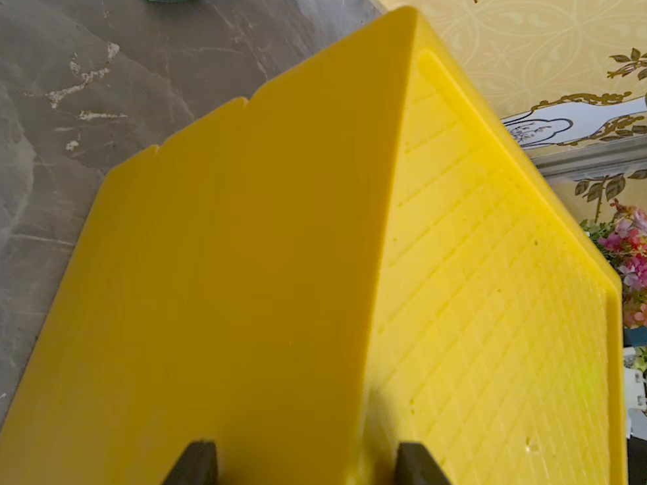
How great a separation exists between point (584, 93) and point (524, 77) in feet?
0.31

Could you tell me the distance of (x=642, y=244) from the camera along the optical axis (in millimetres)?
553

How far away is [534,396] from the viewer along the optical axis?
0.15 meters

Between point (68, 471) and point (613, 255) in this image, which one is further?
point (613, 255)

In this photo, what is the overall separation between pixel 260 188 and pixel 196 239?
0.03m

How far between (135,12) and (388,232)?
274mm

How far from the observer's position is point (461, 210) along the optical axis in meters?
0.13

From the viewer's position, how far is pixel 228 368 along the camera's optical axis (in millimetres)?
113

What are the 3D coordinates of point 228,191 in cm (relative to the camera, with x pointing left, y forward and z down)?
(3.2, 14.6, -1.6)

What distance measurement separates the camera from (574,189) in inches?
30.83

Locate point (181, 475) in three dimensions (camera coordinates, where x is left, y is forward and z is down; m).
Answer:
(0.027, 0.082, 0.040)

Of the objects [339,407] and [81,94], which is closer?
[339,407]

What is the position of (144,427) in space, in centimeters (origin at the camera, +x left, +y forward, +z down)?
(5.4, 13.1, 5.1)

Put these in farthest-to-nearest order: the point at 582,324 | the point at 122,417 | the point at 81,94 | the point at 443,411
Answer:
the point at 81,94
the point at 582,324
the point at 122,417
the point at 443,411

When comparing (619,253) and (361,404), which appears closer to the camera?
(361,404)

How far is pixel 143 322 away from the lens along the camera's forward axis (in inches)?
6.19

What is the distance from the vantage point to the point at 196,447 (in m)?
0.09

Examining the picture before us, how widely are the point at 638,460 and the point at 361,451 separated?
0.33 m

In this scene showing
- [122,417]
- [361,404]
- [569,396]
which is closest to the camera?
[361,404]

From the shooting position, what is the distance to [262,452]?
0.314 feet

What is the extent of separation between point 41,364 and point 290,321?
181 millimetres

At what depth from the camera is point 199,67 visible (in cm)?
31.7

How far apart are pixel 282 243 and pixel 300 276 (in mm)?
14
